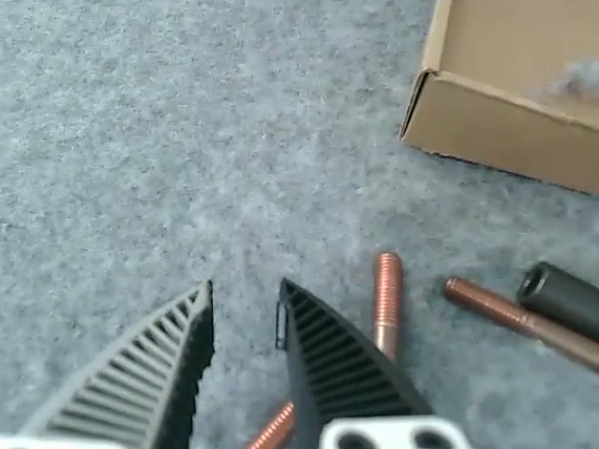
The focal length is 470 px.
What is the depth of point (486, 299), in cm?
16.3
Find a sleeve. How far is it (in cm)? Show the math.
Location: (562, 296)
Opposite edges: (555, 321), (577, 277)
Apparent size = sqrt((577 - 555)**2 + (321 - 277)**2) = 49 px
Real size ~ 1.6 cm
Depth = focal length * real size / apparent size = 470 * 1.6 / 49 = 15.3 cm
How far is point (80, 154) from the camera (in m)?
0.201
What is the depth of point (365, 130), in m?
0.194
